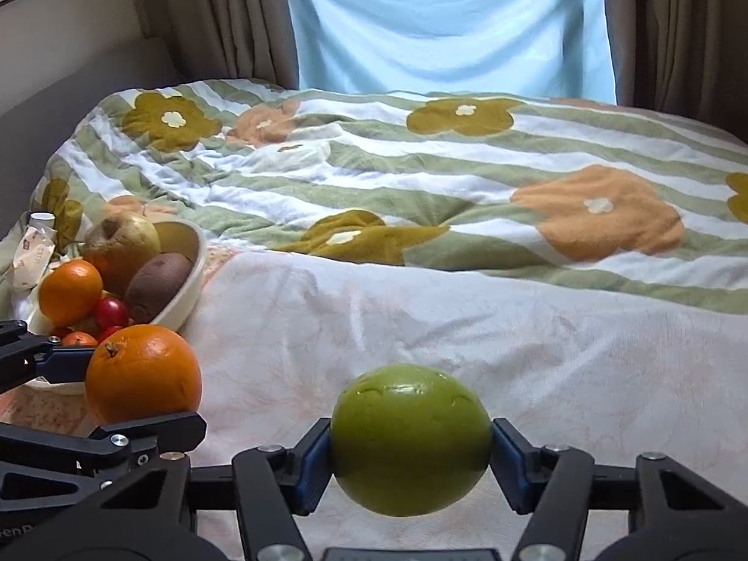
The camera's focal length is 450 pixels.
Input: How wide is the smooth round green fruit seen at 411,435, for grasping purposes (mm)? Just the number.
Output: 46
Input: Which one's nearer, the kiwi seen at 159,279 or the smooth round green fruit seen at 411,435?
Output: smooth round green fruit
